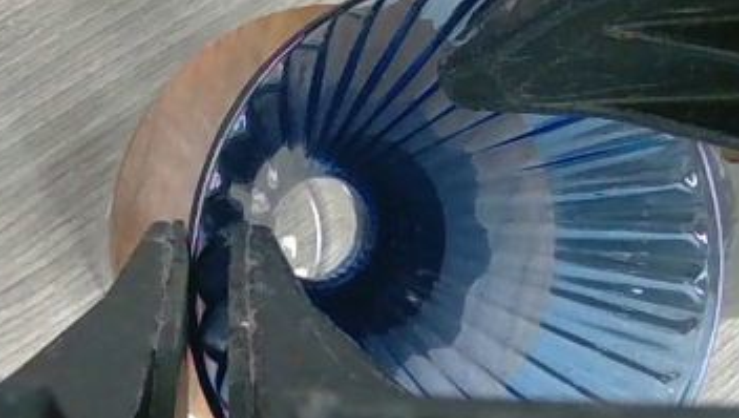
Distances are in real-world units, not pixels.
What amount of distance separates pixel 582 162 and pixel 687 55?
0.151 ft

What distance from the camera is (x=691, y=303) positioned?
17.3 centimetres

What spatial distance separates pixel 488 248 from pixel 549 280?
0.014 m

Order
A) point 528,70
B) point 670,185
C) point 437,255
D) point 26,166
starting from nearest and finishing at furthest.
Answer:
point 528,70, point 670,185, point 437,255, point 26,166

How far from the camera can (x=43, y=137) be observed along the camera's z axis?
0.310 m

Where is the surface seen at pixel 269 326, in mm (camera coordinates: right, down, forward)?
(-11, 13, 99)

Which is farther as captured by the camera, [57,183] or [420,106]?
[57,183]

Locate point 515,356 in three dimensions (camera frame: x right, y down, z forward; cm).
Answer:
(2.7, 2.8, 18.7)

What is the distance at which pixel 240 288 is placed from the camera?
0.368 feet

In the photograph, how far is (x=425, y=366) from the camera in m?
0.192

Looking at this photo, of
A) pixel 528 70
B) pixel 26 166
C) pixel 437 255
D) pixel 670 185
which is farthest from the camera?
pixel 26 166

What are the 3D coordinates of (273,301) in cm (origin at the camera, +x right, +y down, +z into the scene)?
(-1.1, 1.1, 10.7)

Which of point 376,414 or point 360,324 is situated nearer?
point 376,414

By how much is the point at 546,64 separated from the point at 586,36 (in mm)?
10

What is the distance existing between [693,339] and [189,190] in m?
0.096

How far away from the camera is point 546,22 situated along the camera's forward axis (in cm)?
14.1

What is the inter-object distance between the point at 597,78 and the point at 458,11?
2.5 centimetres

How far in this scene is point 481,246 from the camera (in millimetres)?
195

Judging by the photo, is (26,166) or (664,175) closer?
(664,175)

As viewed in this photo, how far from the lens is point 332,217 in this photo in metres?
0.211

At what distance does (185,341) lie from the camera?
0.094 m

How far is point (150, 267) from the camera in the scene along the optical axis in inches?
4.67
